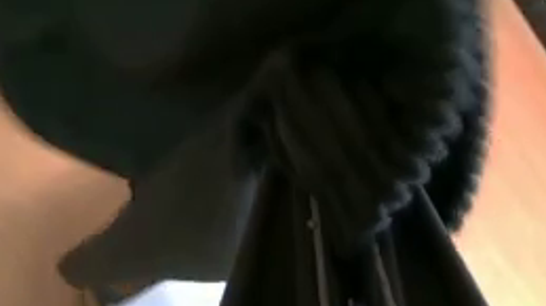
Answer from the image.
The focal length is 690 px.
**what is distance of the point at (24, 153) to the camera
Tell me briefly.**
The z-distance from the camera to the point at (24, 153) is 116.1 centimetres.

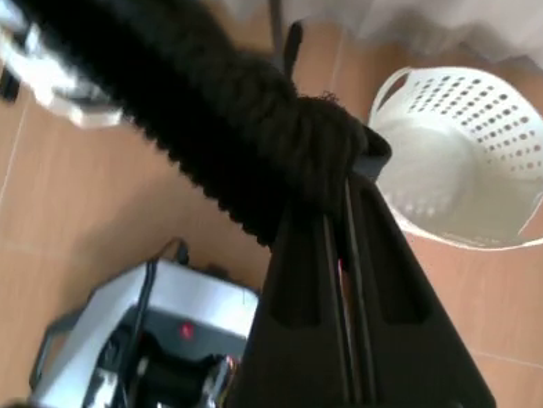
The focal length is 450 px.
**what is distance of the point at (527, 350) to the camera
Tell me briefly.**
The z-distance from the camera to the point at (527, 350) is 121.0 centimetres.

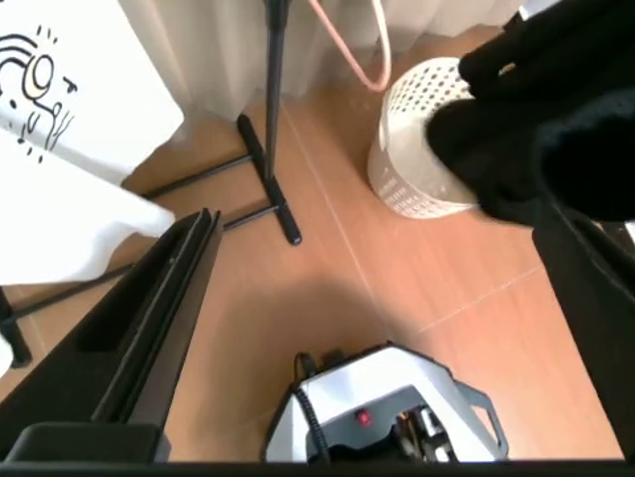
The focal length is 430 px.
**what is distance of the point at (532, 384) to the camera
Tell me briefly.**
The z-distance from the camera to the point at (532, 384) is 126.7 centimetres.

